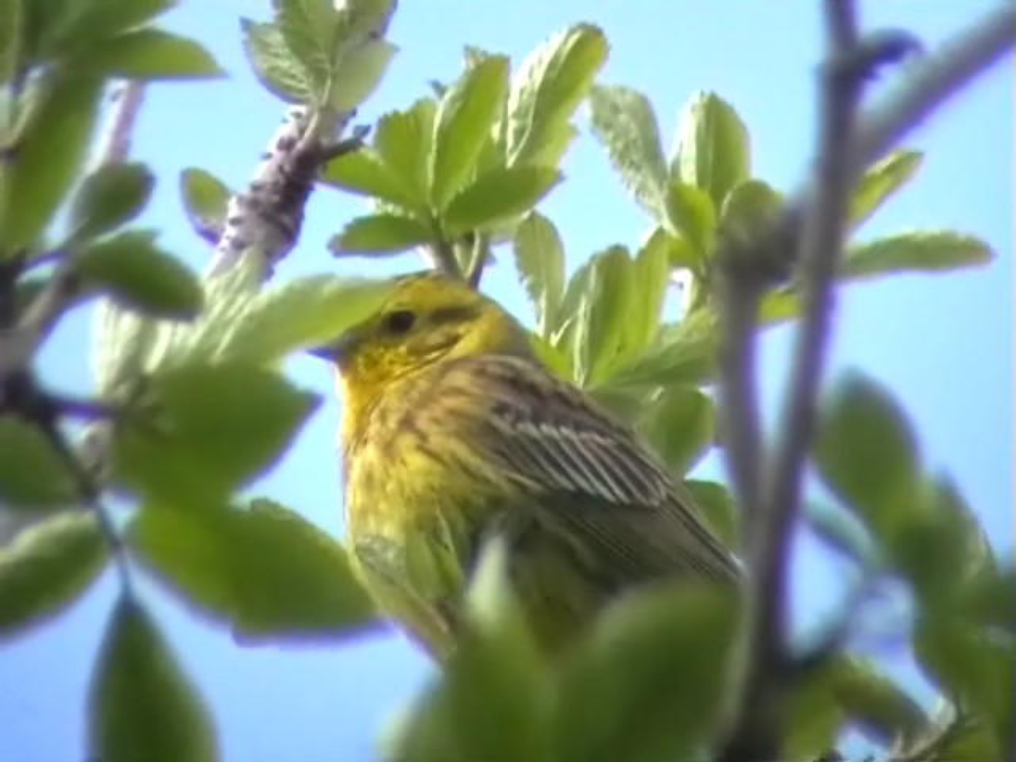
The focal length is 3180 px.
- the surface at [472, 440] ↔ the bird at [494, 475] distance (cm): 2.0
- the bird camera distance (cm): 60.9
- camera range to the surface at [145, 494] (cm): 33.1
